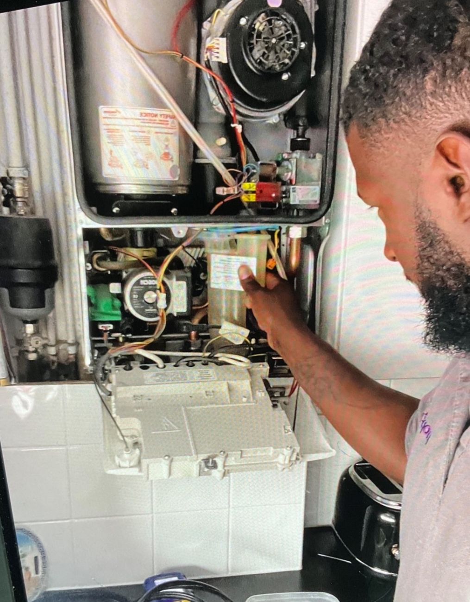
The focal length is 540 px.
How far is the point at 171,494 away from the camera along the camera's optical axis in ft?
3.48

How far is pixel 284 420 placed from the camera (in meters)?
0.89

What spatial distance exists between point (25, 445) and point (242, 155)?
682mm

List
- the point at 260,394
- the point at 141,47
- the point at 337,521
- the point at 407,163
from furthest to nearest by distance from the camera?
the point at 337,521
the point at 260,394
the point at 141,47
the point at 407,163

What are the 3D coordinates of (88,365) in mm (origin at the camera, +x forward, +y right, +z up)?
(993, -271, -119)

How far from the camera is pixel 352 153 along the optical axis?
666 millimetres

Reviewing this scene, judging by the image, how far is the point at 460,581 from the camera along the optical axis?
589 mm

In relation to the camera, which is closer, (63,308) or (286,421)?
(286,421)

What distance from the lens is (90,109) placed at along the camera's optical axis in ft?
2.71

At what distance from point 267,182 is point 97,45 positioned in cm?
34

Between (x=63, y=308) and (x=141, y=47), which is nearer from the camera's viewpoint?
(x=141, y=47)

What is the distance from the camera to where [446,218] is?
0.56 meters

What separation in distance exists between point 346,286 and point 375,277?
0.19 feet

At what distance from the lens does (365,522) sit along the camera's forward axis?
1.04 meters

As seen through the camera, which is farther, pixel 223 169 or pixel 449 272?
pixel 223 169

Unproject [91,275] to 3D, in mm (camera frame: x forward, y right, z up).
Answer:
(975, -260, 47)

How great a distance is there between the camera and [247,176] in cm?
94

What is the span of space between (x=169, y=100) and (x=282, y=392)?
555 millimetres

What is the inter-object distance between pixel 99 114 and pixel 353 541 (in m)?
0.94

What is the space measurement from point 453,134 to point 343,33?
0.46 meters

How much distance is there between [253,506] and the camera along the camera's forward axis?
3.54 feet

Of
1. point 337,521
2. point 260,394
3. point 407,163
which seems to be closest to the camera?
point 407,163

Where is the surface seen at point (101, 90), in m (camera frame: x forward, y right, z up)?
(0.82, -0.20, 0.32)
